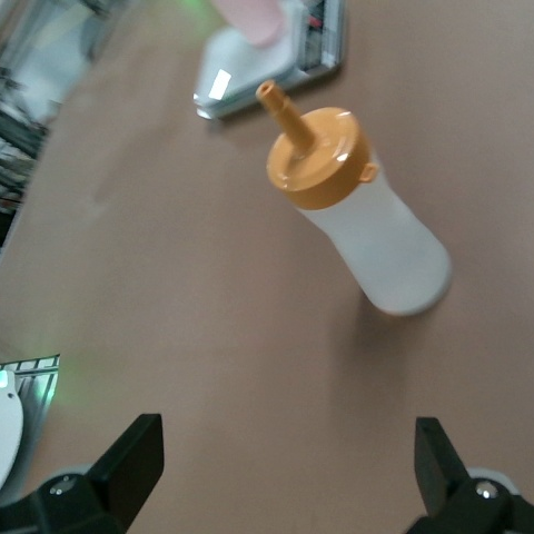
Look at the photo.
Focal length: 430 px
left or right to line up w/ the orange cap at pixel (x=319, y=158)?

right

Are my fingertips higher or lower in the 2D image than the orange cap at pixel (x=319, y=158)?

lower

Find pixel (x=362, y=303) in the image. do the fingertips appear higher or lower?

lower

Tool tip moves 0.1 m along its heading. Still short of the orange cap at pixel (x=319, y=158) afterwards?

no

